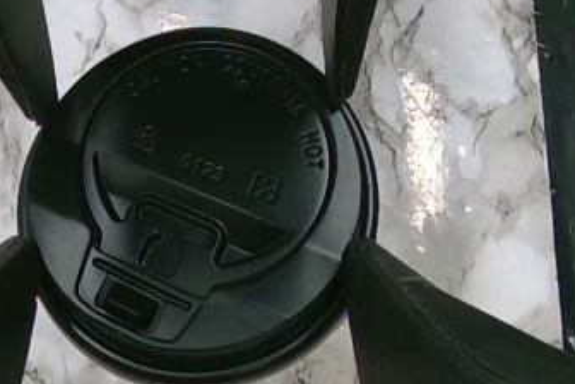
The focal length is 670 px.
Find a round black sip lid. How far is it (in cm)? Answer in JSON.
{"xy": [199, 191], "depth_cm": 15.2}
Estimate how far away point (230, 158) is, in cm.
15.5
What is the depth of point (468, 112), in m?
0.281
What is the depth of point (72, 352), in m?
0.266
